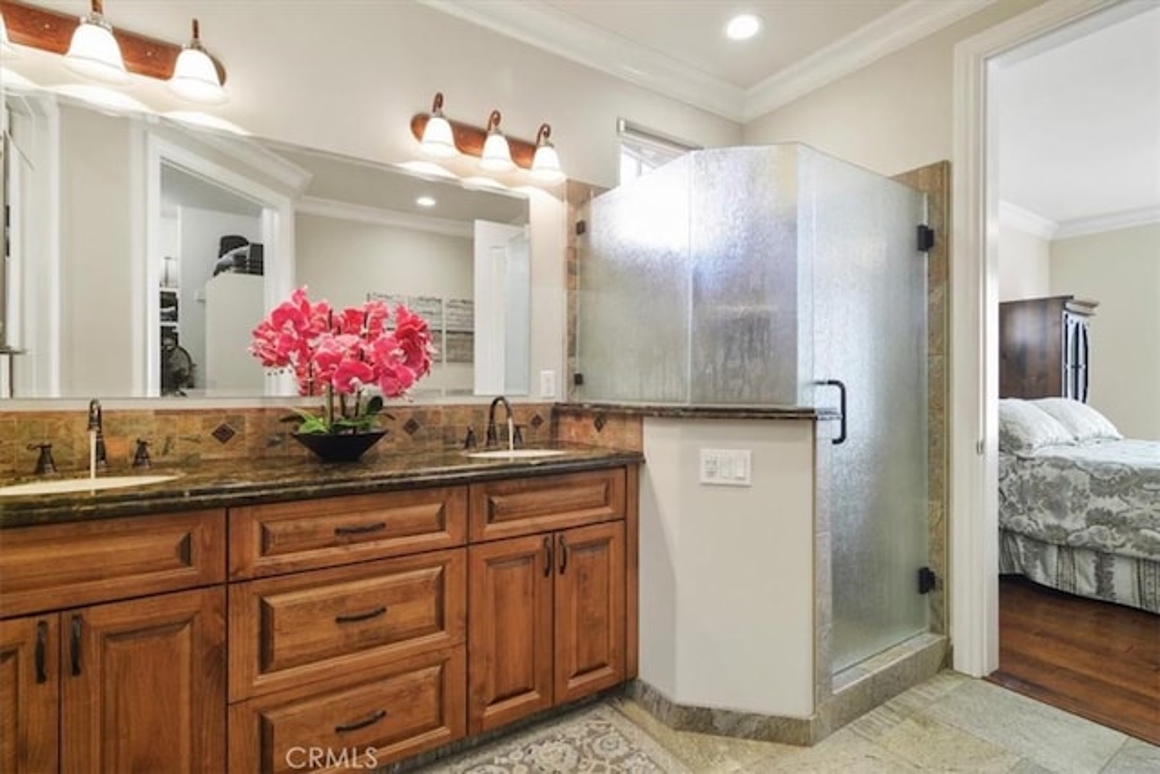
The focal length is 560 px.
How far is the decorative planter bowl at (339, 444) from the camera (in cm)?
181.4
